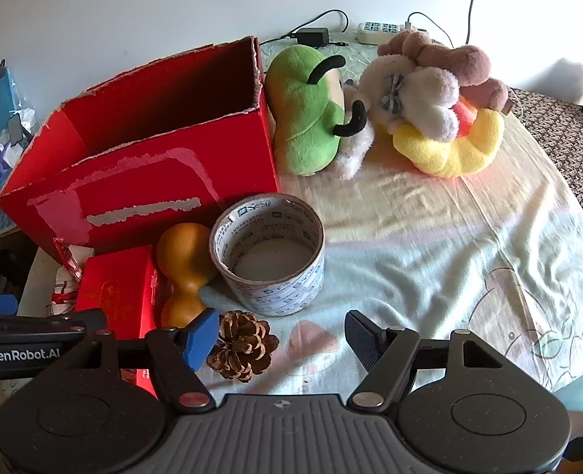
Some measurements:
1. What's the 3D distance the red box at x=143, y=150 to the spot at x=287, y=307?
roughly 15 cm
2. the red box at x=143, y=150 vs the spot at x=292, y=192, which is further away
It's the spot at x=292, y=192.
3. Work out how far the spot at x=489, y=451 is from the camera's viewpoint.
Roughly 3 cm.
4. Length of the straight line joining the spot at x=489, y=451 and the spot at x=292, y=192?
Straight line: 28 cm.
5. Work out which of the spot at x=268, y=378 and the spot at x=170, y=16 is closer to the camera.
Looks like the spot at x=268, y=378.
6. Compare the spot at x=82, y=139 with the spot at x=287, y=307: which one is closer to the camera?
The spot at x=287, y=307 is closest.
7. The spot at x=153, y=446: more than 8 cm from the lens or not?
no
8. Compute the norm of the vector from the spot at x=153, y=446 to the spot at x=268, y=378.
~18 cm
